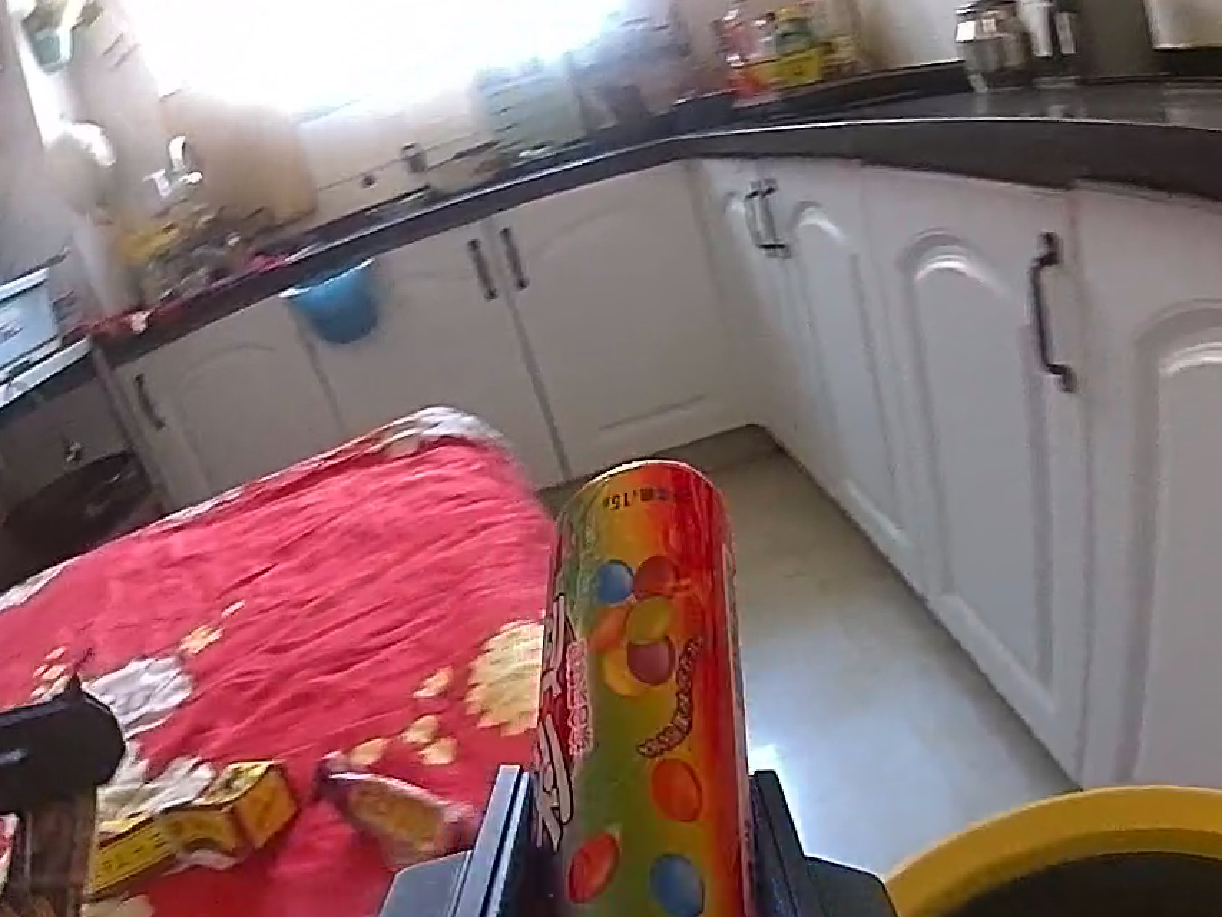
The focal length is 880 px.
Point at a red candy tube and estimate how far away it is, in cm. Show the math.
Position in the image: (646, 730)
Edge pixels: (534, 790), (749, 782)
Span in pixels = sqrt((749 - 534)^2 + (790 - 782)^2) = 215 px
True span ≈ 2.7 cm
Depth = focal length * true span / span in pixels = 880 * 2.7 / 215 = 11.1 cm
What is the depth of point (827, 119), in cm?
94.0
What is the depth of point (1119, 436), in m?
0.578
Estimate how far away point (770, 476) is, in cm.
180.9
